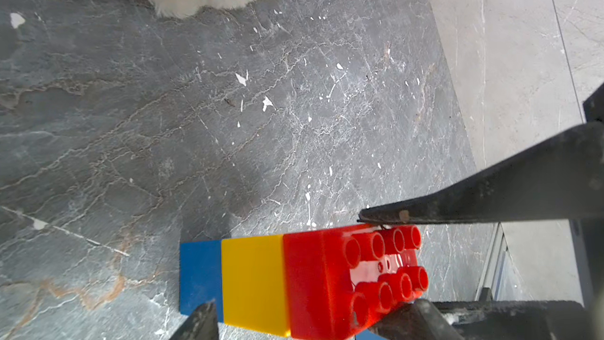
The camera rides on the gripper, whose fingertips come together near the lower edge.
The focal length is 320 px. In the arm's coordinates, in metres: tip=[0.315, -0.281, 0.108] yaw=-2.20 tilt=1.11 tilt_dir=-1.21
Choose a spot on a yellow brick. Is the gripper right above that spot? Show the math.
Yellow brick: at (256, 306)
Spot straight below the gripper: (299, 321)
Offset right in the image ≈ 0.003 m
Offset up in the image ≈ 0.002 m
Image right, in the arm's axes = (cos(yaw), sin(yaw)) = (cos(-2.20), sin(-2.20)) = (-0.589, -0.808)
Image up, in the arm's axes = (-sin(yaw), cos(yaw)) = (0.808, -0.589)
Move = offset right · image right + offset up · image up = 0.003 · (-0.589, -0.808) + 0.002 · (0.808, -0.589) = (0.000, -0.004) m
Target = tip + move = (0.315, -0.281) + (0.000, -0.004) = (0.315, -0.285) m
Distance to move = √(0.000² + (-0.004)²) = 0.004 m
Lined up (within 0.02 m)? 0.004 < 0.02, so yes
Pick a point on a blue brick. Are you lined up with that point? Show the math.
Blue brick: at (199, 255)
Spot straight below the gripper: (299, 321)
Offset right in the image ≈ 0.001 m
Offset up in the image ≈ 0.021 m
Image right, in the arm's axes = (cos(yaw), sin(yaw)) = (cos(-2.20), sin(-2.20)) = (-0.589, -0.808)
Image up, in the arm's axes = (-sin(yaw), cos(yaw)) = (0.808, -0.589)
Move = offset right · image right + offset up · image up = 0.001 · (-0.589, -0.808) + 0.021 · (0.808, -0.589) = (0.016, -0.013) m
Target = tip + move = (0.315, -0.281) + (0.016, -0.013) = (0.331, -0.294) m
Distance to move = √(0.016² + (-0.013)²) = 0.021 m
Lined up (within 0.02 m)? 0.021 ≥ 0.02, so no
